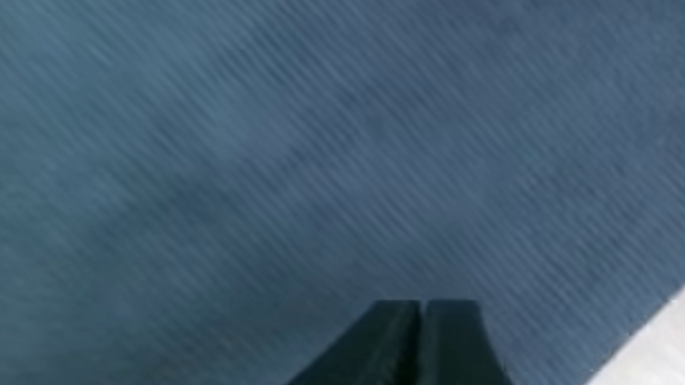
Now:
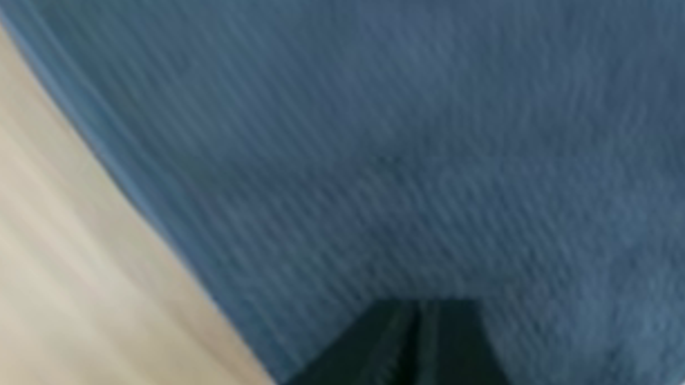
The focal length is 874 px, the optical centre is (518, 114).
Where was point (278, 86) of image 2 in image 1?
[65, 319]
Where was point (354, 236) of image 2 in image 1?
out of view
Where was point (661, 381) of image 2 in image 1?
out of view
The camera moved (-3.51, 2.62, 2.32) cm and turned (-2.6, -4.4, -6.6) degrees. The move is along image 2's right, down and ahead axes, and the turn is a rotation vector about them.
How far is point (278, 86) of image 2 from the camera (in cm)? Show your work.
Same point in image 1: (65, 319)
Lens distortion: small
Without the rotation = (65, 319) rotated by (2.6, 4.4, 6.6) degrees = (133, 224)
Parallax in x = 133 - 278 = -145 px
Pixels from centre = 133 - 518 = -385 px
Depth = (focal length · move right - pixels from centre · move ahead) / parallax = (874 · (-3.51) - (-385) · 2.32) / (-145) = (-3067.74 - (-893.2)) / (-145) = -2174.54 / (-145) = 15.0 cm
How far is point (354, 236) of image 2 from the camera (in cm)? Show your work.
Same point in image 1: out of view, so can't triangulate
Depth ≈ 14.5 cm
